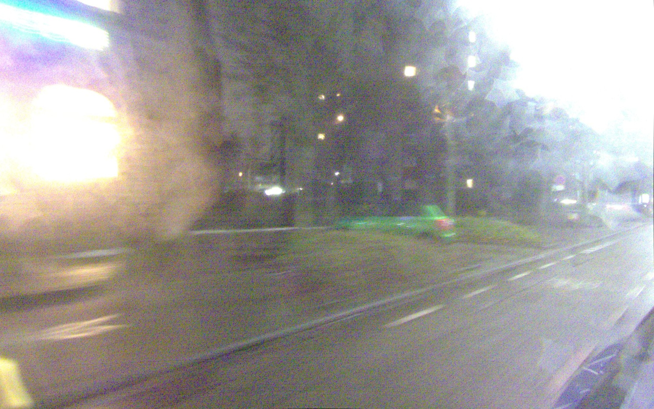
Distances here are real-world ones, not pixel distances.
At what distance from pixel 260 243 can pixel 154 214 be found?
2.95 metres

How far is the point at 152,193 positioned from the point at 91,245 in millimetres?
2709

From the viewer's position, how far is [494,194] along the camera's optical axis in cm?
3626

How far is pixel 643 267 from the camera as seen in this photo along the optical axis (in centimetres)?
780

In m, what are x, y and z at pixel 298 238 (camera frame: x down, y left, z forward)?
(0.92, 0.60, 8.54)

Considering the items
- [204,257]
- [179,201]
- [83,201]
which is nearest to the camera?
[204,257]

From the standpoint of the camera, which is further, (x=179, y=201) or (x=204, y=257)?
(x=179, y=201)

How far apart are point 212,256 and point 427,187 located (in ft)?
117

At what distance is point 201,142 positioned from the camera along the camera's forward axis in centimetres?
1826

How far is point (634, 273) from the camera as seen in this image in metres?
7.12

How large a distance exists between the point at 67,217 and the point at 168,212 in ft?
8.40

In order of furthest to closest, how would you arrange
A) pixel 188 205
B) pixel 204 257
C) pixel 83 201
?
pixel 188 205, pixel 83 201, pixel 204 257

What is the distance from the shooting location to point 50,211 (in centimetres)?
773

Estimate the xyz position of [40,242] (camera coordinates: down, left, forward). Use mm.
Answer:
(850, 5978, 7161)

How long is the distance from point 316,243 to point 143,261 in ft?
11.9

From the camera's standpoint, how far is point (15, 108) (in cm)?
733

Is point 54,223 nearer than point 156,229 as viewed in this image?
Yes

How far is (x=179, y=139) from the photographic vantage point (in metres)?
11.5

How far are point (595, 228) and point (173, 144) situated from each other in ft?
70.2

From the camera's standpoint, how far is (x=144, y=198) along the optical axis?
9.02m

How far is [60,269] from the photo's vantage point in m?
5.53

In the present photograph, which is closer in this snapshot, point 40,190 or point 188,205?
point 40,190

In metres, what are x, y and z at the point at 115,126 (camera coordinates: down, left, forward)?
(-1.83, 5.29, 8.65)
